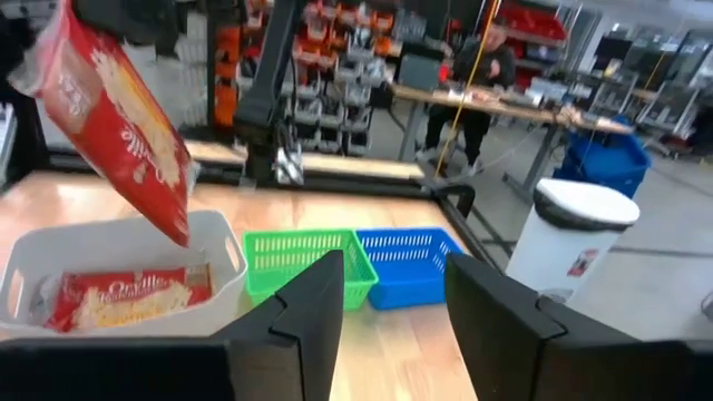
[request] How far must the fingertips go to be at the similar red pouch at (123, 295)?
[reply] 37.5 cm
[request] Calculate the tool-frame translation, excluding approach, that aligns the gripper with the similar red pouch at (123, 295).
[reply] 25.7 cm to the left; 16.6 cm down
